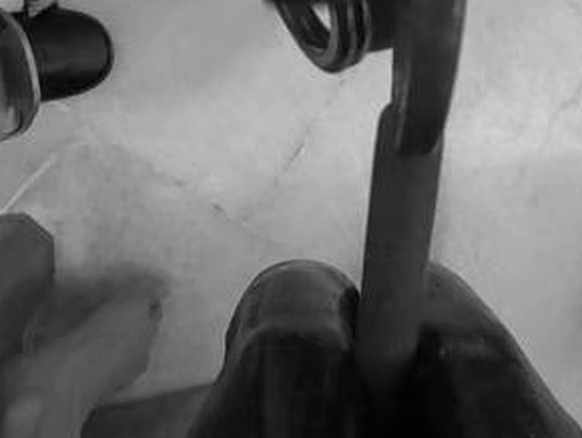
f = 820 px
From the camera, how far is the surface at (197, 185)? 721 mm.
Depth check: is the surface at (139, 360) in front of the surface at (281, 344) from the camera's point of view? No.
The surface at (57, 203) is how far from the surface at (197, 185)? 126 mm.
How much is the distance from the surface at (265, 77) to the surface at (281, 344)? 642 mm.
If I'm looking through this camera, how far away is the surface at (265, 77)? 694 mm.
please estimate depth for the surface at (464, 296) 76 mm.
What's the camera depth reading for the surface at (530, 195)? 728 mm.
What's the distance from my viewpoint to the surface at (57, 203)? 721 mm.
